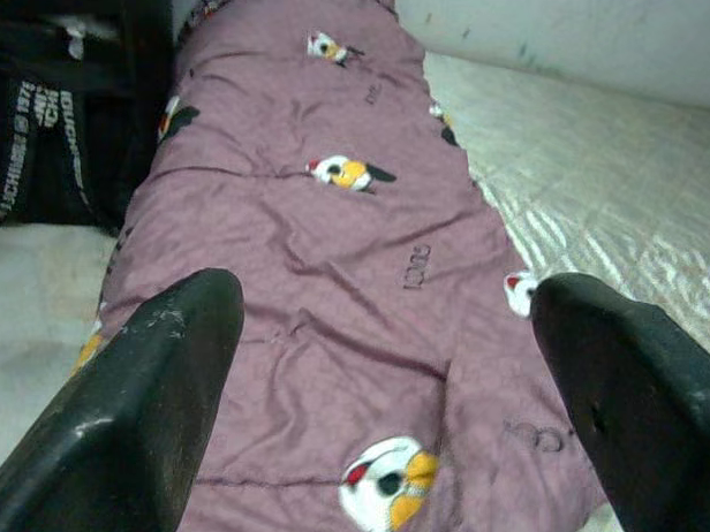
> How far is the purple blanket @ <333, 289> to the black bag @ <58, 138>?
76.5 cm
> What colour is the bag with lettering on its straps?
The bag is black.
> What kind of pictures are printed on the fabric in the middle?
It is printed with cartoon bird heads that have white faces and yellow beaks.
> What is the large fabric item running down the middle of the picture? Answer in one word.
Blanket
